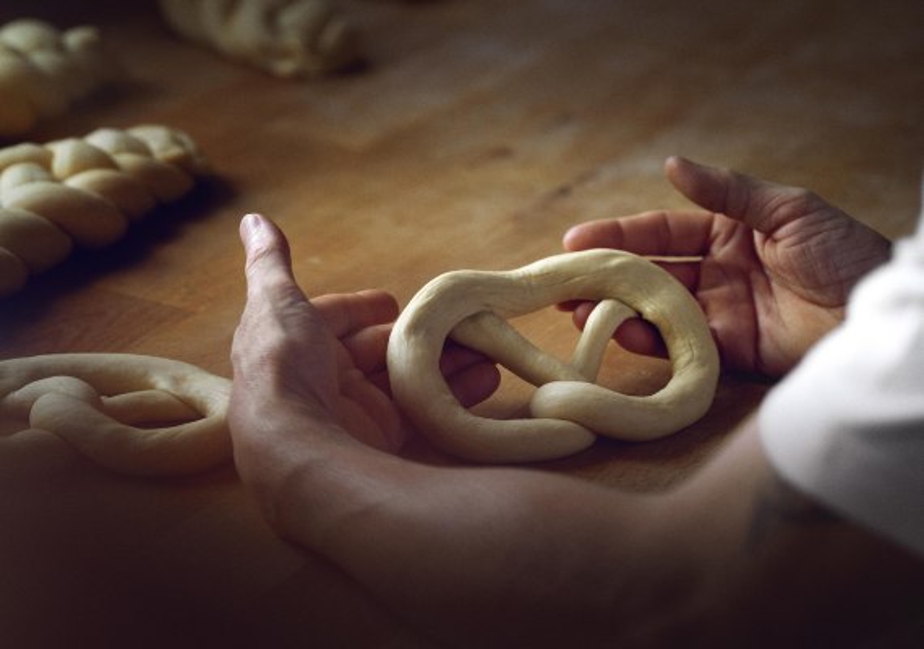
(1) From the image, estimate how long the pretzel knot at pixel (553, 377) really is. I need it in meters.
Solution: ~0.155 metres.
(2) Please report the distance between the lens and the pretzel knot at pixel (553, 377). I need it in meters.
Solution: ~0.783 metres.
